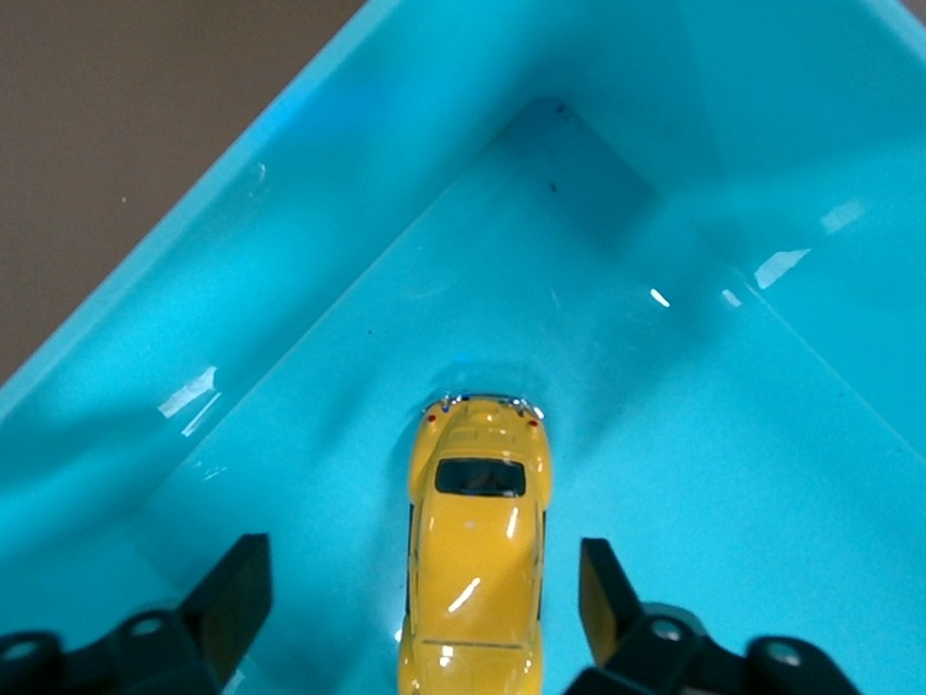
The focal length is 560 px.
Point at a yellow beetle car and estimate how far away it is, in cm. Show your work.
Position in the image: (475, 558)
Edge pixels: (410, 543), (543, 549)
Span in the image = sqrt((543 - 410)**2 + (549 - 543)**2) = 133 px
Physical span ~ 4.1 cm
Depth = focal length * physical span / span in the image = 560 * 4.1 / 133 = 17.3 cm
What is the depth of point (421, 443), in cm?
18.0
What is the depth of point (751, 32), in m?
0.120
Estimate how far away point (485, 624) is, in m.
0.168
